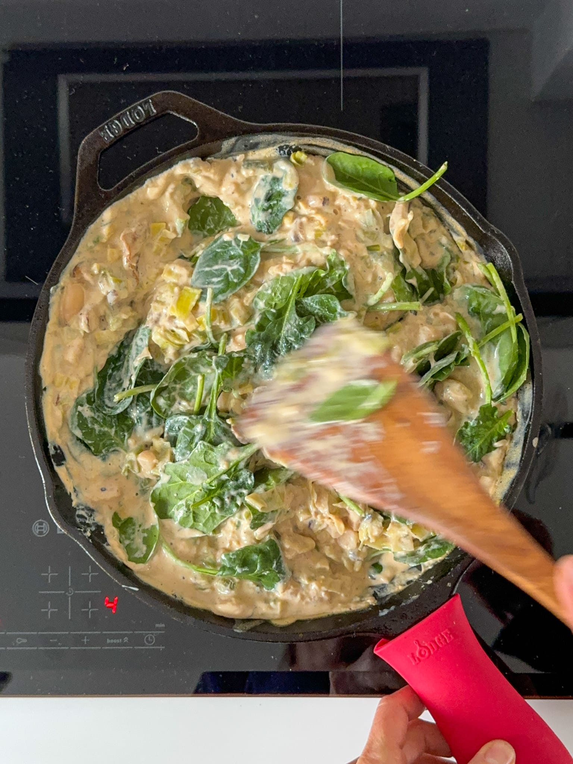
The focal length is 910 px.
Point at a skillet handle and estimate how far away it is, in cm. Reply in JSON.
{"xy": [134, 121], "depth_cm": 56.5}
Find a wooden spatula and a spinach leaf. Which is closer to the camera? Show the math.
Wooden spatula: at (389, 453), depth ≈ 47.6 cm
Spinach leaf: at (244, 564), depth ≈ 59.7 cm
Depths: 47.6 < 59.7
Closer: wooden spatula
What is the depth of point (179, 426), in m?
0.604
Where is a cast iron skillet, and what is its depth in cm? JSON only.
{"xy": [243, 140], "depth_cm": 58.1}
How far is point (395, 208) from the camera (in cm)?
58.9
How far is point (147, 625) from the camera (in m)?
0.625
